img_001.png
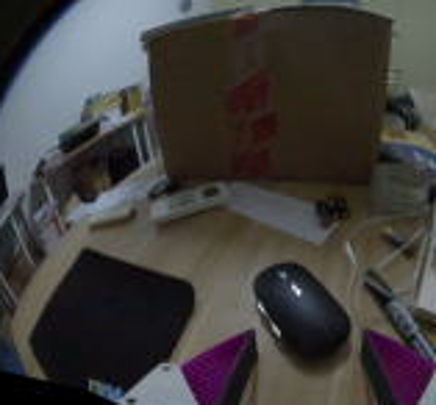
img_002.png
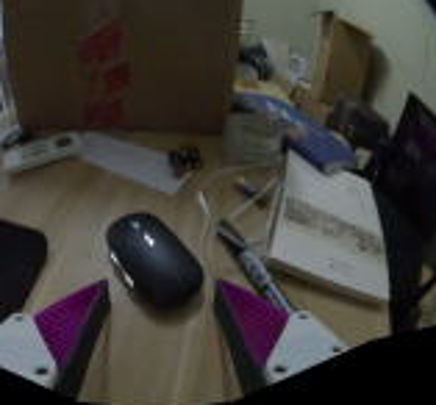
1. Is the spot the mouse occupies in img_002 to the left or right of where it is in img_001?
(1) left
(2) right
1
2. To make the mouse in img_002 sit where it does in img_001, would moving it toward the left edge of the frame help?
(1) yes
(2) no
2
